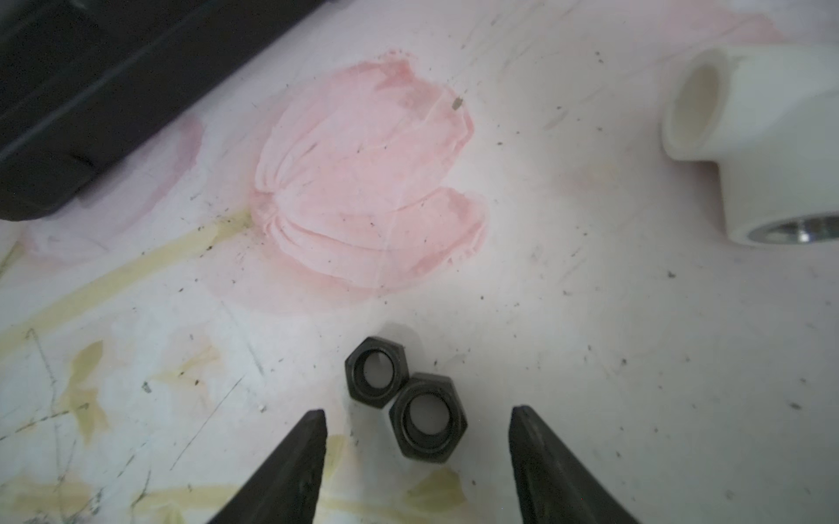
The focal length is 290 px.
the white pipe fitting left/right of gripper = right
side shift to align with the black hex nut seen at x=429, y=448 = 4 millimeters to the right
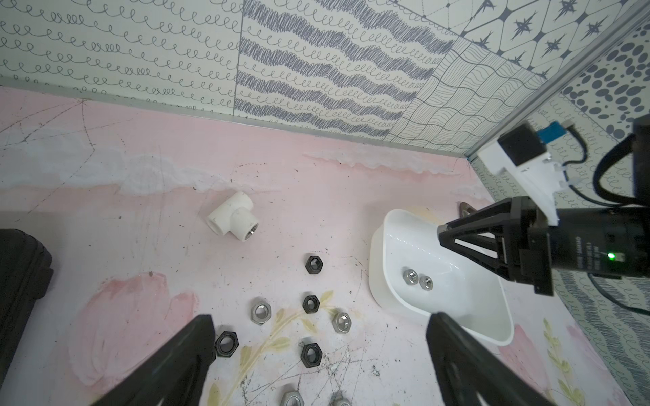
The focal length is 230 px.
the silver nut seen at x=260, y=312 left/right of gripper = left
